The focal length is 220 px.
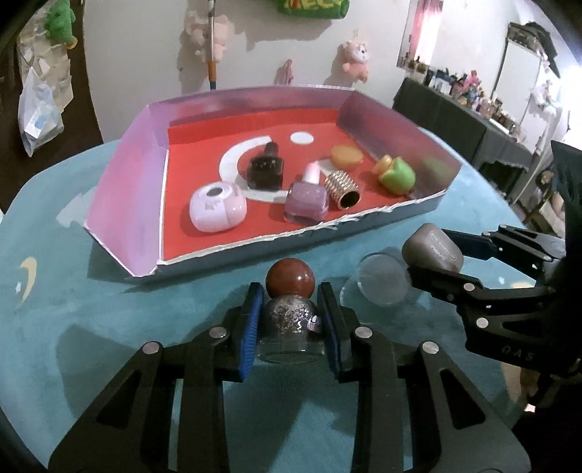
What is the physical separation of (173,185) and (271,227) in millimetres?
120

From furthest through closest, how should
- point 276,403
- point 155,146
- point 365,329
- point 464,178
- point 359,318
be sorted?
point 464,178, point 155,146, point 359,318, point 276,403, point 365,329

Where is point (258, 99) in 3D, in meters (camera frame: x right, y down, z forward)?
(-0.042, -0.182, 0.270)

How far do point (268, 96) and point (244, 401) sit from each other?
0.333 meters

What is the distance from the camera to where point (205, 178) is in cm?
22.1

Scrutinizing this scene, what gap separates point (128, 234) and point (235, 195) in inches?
3.46

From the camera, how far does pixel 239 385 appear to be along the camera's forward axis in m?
0.107

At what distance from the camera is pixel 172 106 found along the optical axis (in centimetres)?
23.1

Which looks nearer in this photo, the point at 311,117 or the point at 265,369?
the point at 265,369

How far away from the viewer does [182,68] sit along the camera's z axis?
78.3cm

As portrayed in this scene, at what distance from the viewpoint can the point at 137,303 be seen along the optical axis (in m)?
0.129

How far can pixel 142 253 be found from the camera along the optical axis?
15.0 cm

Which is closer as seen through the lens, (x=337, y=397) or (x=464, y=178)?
(x=337, y=397)

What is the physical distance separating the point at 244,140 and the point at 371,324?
0.847 ft

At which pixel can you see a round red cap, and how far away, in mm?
(290, 282), 108 mm

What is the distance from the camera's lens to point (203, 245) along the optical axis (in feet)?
0.536

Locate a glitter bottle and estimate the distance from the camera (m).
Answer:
[291, 323], 0.093 m

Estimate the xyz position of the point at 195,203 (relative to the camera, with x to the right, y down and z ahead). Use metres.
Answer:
(-0.071, -0.021, 0.161)

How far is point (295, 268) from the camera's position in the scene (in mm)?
113
